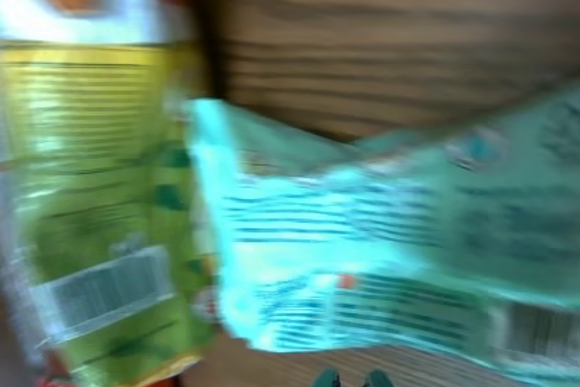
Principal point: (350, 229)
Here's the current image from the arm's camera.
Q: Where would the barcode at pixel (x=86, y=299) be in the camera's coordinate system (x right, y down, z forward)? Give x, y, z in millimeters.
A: (-80, 22, 137)
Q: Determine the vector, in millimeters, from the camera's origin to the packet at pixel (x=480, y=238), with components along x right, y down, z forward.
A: (29, 2, 101)
